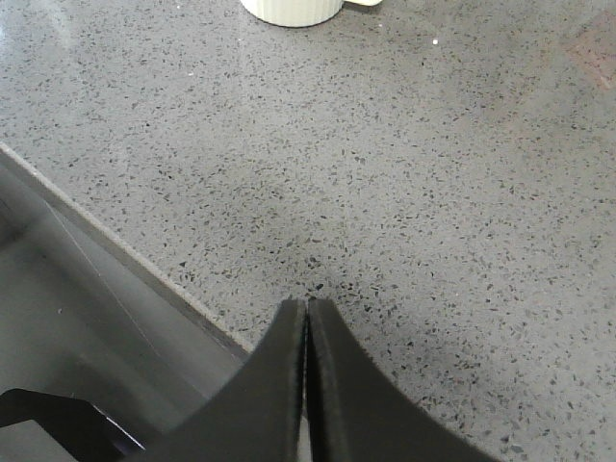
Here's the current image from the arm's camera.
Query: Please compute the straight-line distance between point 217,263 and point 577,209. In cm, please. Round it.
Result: ~19 cm
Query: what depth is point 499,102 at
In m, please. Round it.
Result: ~0.29 m
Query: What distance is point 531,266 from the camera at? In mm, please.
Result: ~234 mm
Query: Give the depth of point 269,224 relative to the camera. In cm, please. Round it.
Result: ~24 cm
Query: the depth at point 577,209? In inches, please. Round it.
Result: ~10 in
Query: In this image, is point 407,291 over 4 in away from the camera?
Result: Yes
